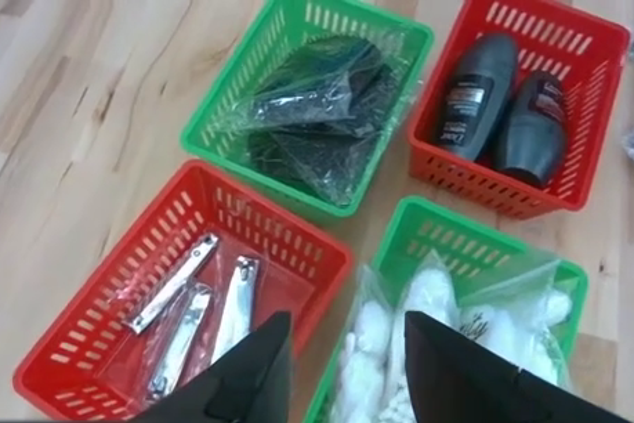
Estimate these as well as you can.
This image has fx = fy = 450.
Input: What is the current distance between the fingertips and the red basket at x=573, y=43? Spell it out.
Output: thirty-three centimetres
